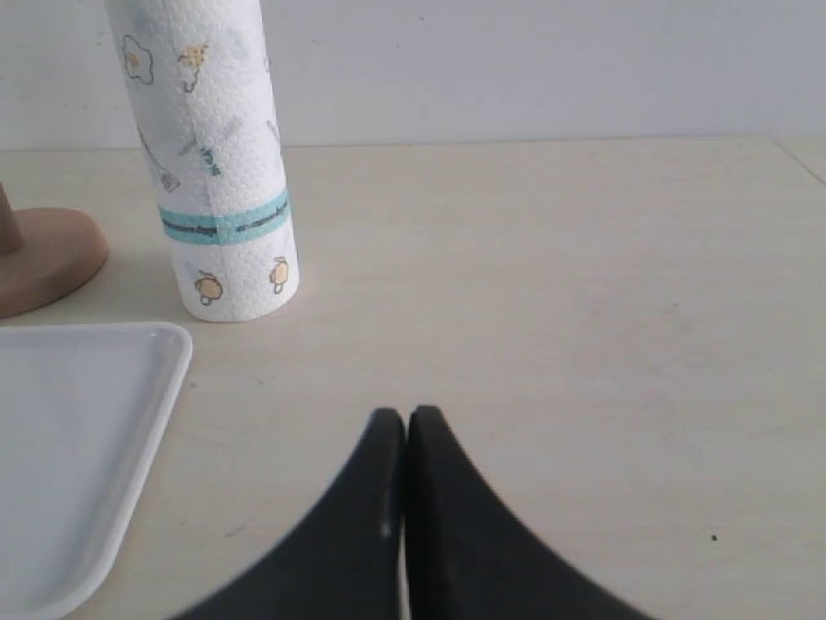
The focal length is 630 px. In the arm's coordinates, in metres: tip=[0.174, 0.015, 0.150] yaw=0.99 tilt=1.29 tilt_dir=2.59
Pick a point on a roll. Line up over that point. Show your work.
Roll: pixel (207, 155)
Spot straight below the gripper: below the image
Gap right in the image ≈ -0.117 m
Gap up in the image ≈ 0.257 m
Image right, in the arm's axes = (cos(yaw), sin(yaw)) = (cos(0.99), sin(0.99)) = (0.549, 0.836)
Image up, in the arm's axes = (-sin(yaw), cos(yaw)) = (-0.836, 0.549)
Move = gap right × image right + gap up × image up = -0.117 × (0.549, 0.836) + 0.257 × (-0.836, 0.549) = (-0.279, 0.043) m
New position = tip + move = (0.174, 0.015) + (-0.279, 0.043) = (-0.105, 0.058) m
Distance to move = √((-0.279)² + 0.043²) = 0.282 m
Lined up before the move (within 0.02 m)? 0.282 ≥ 0.02, so no
